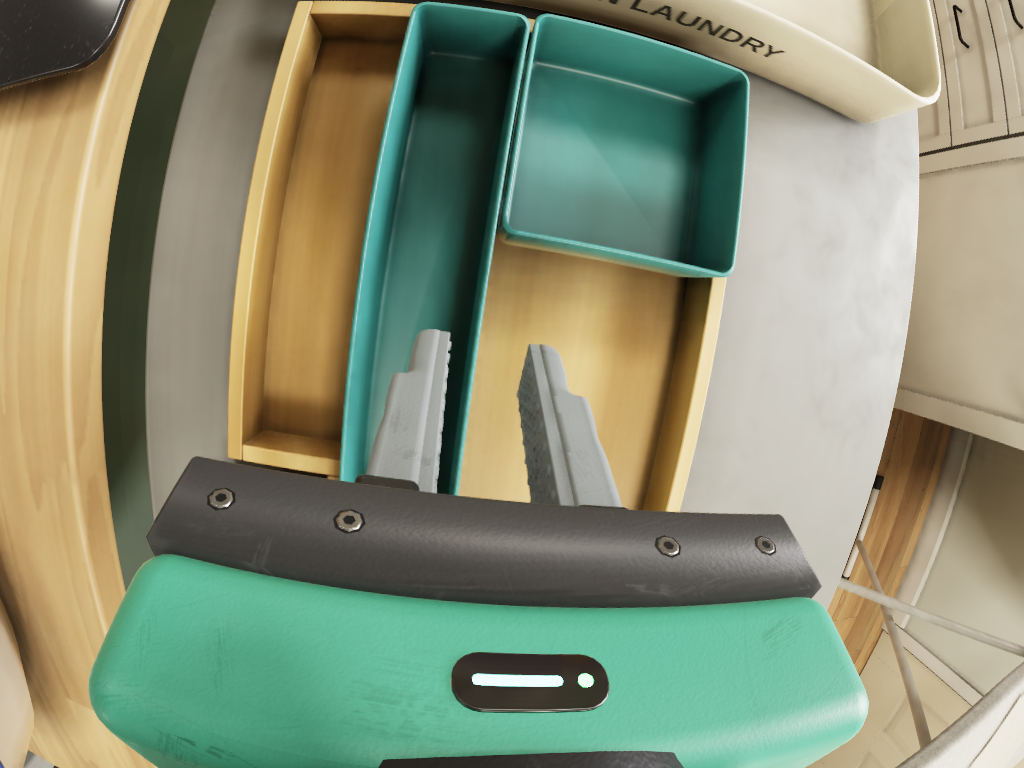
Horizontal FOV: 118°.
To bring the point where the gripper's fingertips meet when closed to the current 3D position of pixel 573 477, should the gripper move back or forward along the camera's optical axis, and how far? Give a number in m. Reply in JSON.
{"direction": "back", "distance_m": 0.058}

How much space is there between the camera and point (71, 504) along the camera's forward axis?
0.172 m

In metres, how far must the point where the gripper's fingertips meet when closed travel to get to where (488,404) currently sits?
0.075

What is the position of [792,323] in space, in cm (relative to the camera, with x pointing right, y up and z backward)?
(16.2, 3.5, -25.5)

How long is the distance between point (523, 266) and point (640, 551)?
174mm

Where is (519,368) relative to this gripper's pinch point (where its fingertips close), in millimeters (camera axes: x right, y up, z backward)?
(12, 0, -71)

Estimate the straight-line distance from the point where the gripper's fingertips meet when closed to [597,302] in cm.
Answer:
9.1

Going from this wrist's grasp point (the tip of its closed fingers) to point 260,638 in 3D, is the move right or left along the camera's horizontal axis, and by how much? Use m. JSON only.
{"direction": "left", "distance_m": 0.021}

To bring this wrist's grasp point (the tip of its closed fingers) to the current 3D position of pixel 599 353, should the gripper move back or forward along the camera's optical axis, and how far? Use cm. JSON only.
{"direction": "forward", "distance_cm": 7.4}

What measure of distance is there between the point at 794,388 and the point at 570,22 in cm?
22.9

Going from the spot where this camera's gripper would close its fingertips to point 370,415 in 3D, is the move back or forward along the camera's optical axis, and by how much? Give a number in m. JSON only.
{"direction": "forward", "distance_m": 0.064}

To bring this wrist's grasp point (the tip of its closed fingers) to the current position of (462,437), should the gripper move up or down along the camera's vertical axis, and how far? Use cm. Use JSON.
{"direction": "down", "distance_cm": 2.8}

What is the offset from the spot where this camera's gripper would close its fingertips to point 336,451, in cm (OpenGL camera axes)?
(-7.2, -3.8, -5.4)

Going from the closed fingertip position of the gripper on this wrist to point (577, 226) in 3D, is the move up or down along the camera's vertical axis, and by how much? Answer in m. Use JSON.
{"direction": "up", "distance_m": 0.067}

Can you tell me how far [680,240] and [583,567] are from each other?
0.201 m

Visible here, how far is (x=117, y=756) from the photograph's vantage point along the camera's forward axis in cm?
20.2

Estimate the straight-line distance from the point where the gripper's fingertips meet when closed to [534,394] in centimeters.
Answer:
3.1

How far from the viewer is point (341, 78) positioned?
202 mm

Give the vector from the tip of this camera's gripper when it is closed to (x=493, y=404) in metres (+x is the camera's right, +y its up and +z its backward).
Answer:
(0.000, -0.017, -0.073)

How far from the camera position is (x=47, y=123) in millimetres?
139
